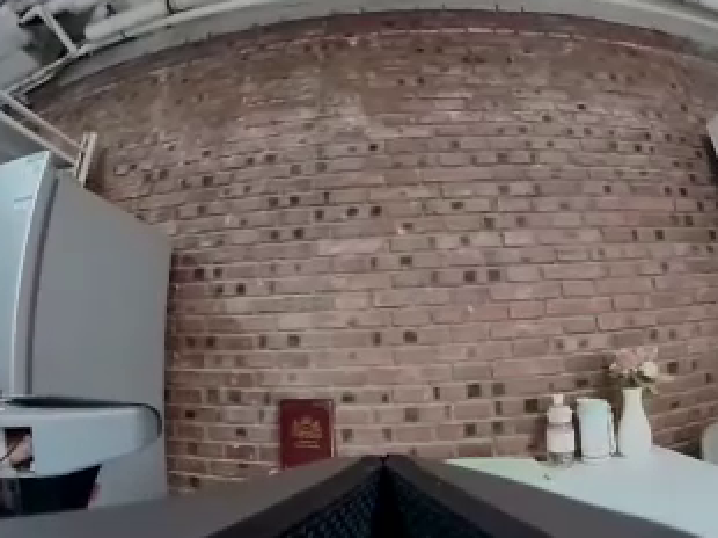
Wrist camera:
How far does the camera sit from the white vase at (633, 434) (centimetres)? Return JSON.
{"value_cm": 82.9}
